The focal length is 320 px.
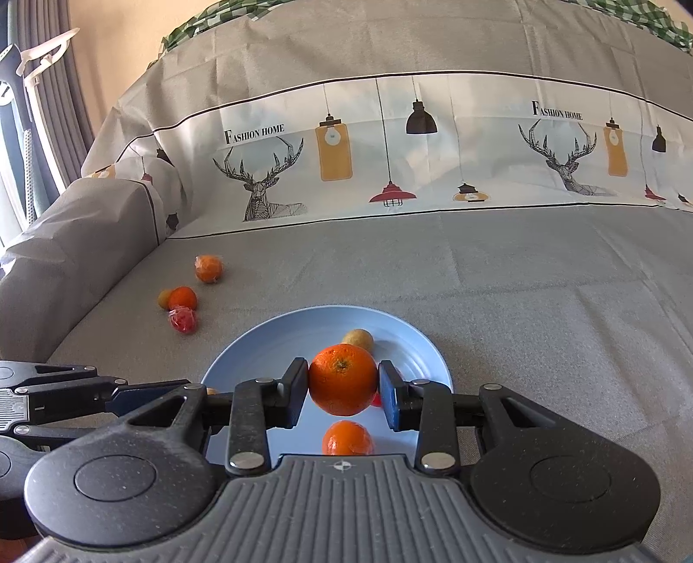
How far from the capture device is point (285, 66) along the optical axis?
1.689ft

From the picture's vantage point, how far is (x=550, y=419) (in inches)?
2.60

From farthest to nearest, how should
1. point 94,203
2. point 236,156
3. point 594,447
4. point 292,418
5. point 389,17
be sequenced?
point 236,156
point 389,17
point 94,203
point 292,418
point 594,447

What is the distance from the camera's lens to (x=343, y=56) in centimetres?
49.7

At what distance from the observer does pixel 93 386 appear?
13.3cm

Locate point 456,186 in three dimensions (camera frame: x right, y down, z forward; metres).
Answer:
(0.204, -0.191, 0.542)

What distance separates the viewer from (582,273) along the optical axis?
31.6cm

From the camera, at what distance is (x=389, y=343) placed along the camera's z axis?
0.914ft

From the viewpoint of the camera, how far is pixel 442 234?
0.430 meters

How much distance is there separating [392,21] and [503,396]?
660mm

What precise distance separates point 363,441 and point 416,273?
23.0cm

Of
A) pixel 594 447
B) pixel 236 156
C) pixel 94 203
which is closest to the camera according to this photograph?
pixel 594 447

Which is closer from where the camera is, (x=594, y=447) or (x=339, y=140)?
(x=594, y=447)

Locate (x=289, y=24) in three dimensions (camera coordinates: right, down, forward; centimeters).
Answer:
(-10.6, -52.9, 47.8)

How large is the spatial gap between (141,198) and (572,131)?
82.8 cm

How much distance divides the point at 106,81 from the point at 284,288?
0.986 m

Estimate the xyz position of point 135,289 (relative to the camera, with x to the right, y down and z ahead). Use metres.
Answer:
(-0.326, -0.003, 0.438)

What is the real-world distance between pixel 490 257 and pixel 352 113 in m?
0.373

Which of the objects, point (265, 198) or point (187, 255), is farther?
point (265, 198)

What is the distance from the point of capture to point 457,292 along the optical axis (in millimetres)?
334

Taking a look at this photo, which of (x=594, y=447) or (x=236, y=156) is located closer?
(x=594, y=447)

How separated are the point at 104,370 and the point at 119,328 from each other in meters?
0.081

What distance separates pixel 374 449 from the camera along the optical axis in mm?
207
